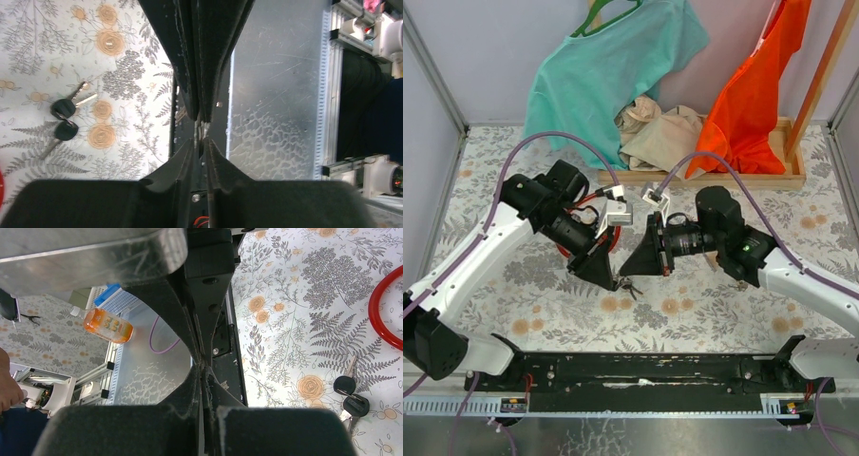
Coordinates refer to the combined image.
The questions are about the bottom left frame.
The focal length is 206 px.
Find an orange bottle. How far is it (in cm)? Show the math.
Position in the image: (107, 325)
Opposite edges: (96, 334), (106, 311)
Apparent span = √((106 - 96)² + (334 - 311)²) = 25 px
Physical span ≈ 8.7 cm
Distance = focal length · physical span / apparent span = 206 · 8.7 / 25 = 71.7 cm
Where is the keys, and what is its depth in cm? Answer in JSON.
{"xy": [351, 400], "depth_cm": 27.9}
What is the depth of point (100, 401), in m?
0.71
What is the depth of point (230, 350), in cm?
45.6
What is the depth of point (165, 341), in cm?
62.1
